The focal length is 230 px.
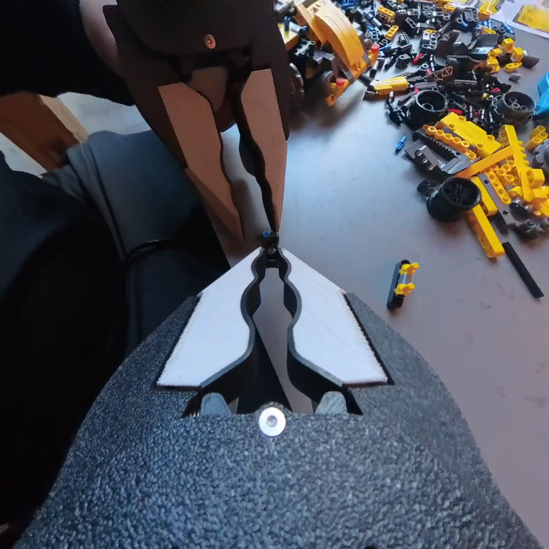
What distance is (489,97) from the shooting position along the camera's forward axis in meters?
0.237

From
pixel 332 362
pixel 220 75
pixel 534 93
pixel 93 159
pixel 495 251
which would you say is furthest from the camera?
pixel 93 159

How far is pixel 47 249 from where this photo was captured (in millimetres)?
188

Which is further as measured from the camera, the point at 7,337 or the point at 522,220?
the point at 522,220

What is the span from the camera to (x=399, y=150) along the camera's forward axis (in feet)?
0.723

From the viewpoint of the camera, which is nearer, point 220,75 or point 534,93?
point 220,75

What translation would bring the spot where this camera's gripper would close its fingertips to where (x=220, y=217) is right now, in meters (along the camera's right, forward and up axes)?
(-0.038, 0.011, 0.026)

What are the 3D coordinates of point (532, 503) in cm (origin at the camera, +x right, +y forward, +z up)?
(14.9, 13.2, -13.2)

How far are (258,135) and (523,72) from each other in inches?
13.56

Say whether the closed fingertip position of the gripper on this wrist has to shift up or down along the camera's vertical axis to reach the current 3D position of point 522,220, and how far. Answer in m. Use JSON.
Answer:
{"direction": "up", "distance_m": 0.032}

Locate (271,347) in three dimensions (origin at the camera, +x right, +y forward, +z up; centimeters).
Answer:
(-0.2, 16.1, -5.1)

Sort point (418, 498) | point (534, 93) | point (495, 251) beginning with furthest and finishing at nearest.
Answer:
point (534, 93), point (495, 251), point (418, 498)

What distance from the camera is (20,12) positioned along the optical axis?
0.575ft

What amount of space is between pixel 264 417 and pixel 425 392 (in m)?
0.044

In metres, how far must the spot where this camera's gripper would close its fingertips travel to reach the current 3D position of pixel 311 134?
0.151

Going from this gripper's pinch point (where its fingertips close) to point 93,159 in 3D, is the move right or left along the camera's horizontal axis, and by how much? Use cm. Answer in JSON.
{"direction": "left", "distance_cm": 26.1}

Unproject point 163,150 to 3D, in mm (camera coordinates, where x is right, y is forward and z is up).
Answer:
(-169, 350, 188)

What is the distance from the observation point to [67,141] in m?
0.882

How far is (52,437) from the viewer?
0.195 metres

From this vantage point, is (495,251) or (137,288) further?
(137,288)

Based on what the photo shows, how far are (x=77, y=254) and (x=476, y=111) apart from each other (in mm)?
417

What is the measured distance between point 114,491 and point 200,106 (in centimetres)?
16.5

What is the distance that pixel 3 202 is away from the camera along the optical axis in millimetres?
179

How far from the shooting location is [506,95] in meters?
0.229

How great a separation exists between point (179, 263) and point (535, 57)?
471 millimetres

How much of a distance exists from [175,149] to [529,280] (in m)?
0.265

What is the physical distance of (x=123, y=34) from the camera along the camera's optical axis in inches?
4.43
